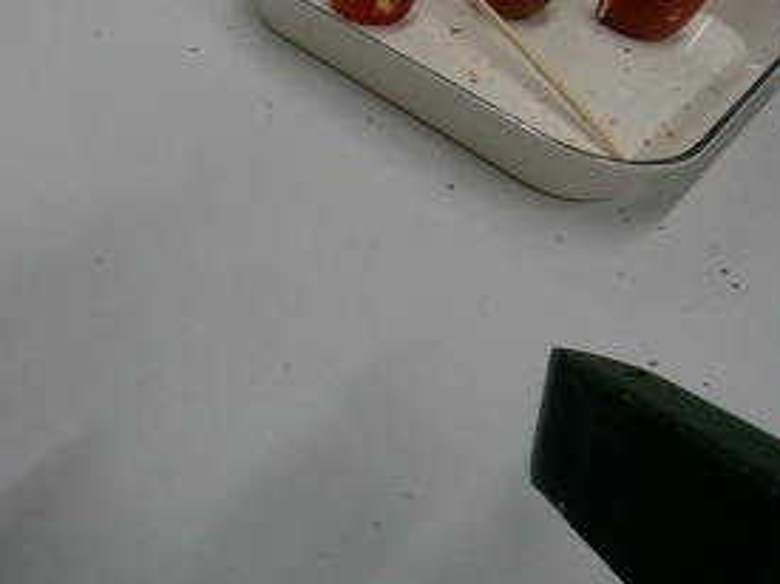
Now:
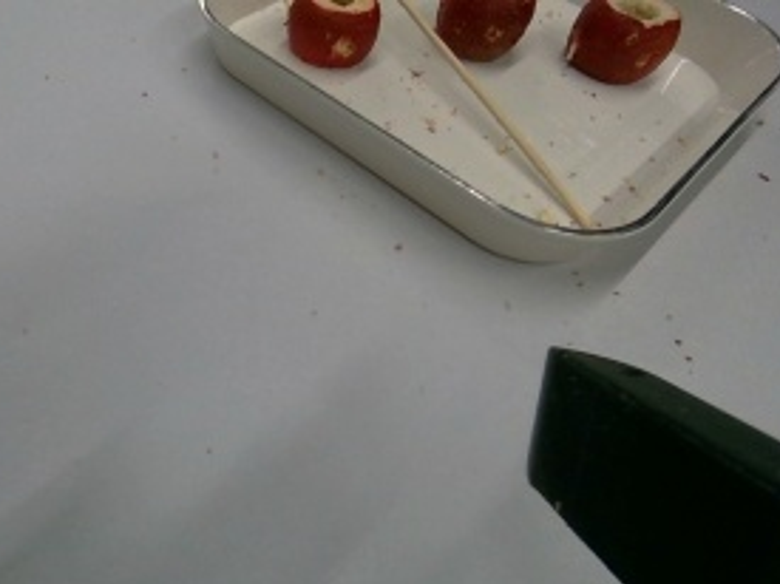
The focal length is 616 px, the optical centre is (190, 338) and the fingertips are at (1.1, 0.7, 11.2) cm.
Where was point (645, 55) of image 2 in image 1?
[676, 10]
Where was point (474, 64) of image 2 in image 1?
[511, 20]
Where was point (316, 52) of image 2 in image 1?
[358, 10]
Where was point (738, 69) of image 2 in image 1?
[764, 25]
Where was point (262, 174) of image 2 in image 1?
[313, 120]
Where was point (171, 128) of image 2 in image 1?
[222, 80]
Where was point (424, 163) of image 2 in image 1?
[477, 101]
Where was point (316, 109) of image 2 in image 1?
[364, 56]
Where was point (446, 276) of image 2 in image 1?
[497, 212]
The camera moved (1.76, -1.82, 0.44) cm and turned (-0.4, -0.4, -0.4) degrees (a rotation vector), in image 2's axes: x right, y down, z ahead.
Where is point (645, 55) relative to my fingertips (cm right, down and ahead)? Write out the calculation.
Same point in image 1: (676, 10)
Lens distortion: small
Corrected for the turn = (676, 10) rotated by (0.4, 0.4, 0.4) degrees = (687, 6)
Shift in y = 6 - 55 = -49 px
Pixels from centre = 6 - 338 = -332 px
Depth = (focal length * move down - pixels from centre * move ahead) / shift = (616 * (-1.82) - (-332) * 0.44) / (-49) = (-1121.12 - (-146.08)) / (-49) = -975.04 / (-49) = 19.9 cm
Right of the camera ≈ 14.9 cm
Down from the camera ≈ -9.3 cm
From the fingertips = (right, down, depth) - fingertips = (14.9, -9.3, 19.9) - (1.1, 0.7, 11.2) = (13.8, -10.0, 8.7) cm
Would closing now pinch that exact spot? no
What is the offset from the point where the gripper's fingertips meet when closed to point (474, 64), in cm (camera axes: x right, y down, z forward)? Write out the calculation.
Same point in image 1: (511, 20)
Lens distortion: small
Corrected for the turn = (511, 20) rotated by (0.4, 0.4, 0.4) degrees = (520, 16)
Shift in y = 16 - 64 = -48 px
Pixels from centre = 16 - 338 = -322 px
Depth = (focal length * move down - pixels from centre * move ahead) / shift = (616 * (-1.82) - (-322) * 0.44) / (-48) = (-1121.12 - (-141.68)) / (-48) = -979.44 / (-48) = 20.4 cm
Right of the camera ≈ 9.5 cm
Down from the camera ≈ -9.2 cm
From the fingertips = (right, down, depth) - fingertips = (9.5, -9.2, 20.4) - (1.1, 0.7, 11.2) = (8.4, -9.9, 9.2) cm
Would closing now pinch that exact spot? no
